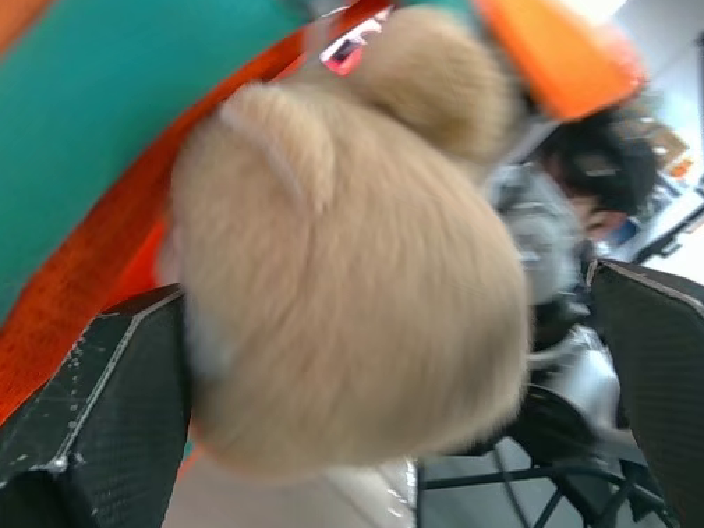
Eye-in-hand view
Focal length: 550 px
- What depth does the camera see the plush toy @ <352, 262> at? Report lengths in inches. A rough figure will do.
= 3
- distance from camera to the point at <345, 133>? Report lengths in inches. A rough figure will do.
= 4
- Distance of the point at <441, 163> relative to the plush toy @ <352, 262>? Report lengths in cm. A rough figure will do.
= 3
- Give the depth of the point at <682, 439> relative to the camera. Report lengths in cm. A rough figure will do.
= 7
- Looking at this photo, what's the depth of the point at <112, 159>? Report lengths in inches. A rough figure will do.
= 3
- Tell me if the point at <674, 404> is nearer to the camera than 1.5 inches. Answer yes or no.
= no
